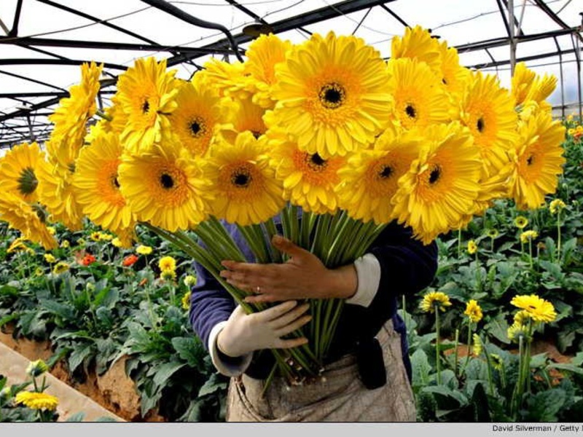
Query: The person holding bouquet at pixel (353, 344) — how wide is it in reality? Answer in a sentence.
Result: For the person holding bouquet at pixel (353, 344), the width is 37.6 cm.
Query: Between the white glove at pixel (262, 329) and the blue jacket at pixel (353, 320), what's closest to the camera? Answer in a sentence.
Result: Between the white glove at pixel (262, 329) and the blue jacket at pixel (353, 320), the lens is nearest to the white glove.
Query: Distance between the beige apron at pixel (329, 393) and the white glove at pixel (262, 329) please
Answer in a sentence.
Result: The white glove at pixel (262, 329) lies at a distance from the beige apron at pixel (329, 393) of about 25.4 cm.
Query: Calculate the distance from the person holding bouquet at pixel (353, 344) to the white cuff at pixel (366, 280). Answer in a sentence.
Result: A straight line from the person holding bouquet at pixel (353, 344) to the white cuff at pixel (366, 280) would be 21.2 cm long.
